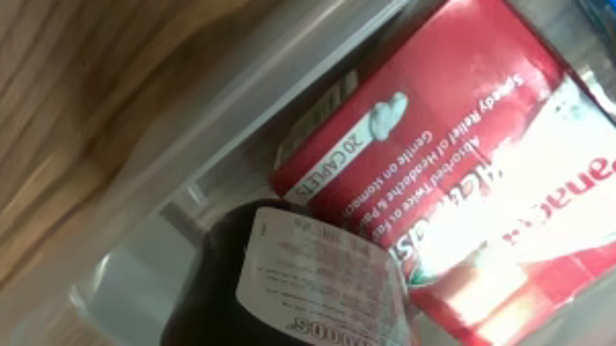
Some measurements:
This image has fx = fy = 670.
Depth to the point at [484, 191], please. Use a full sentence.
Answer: The image puts the point at [484, 191] at a depth of 0.170 m.
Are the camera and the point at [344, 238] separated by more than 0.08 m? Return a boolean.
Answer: True
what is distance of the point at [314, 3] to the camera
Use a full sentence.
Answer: The camera is separated from the point at [314, 3] by 0.184 m.
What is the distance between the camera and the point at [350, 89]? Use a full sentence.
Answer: Looking through the camera, the point at [350, 89] is about 0.166 m away.
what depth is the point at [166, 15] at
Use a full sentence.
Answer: The image puts the point at [166, 15] at a depth of 0.185 m.
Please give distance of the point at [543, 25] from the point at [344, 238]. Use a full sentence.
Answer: The straight-line distance between the point at [543, 25] and the point at [344, 238] is 0.083 m.
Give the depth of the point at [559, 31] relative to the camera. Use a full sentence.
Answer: The camera is separated from the point at [559, 31] by 0.187 m.
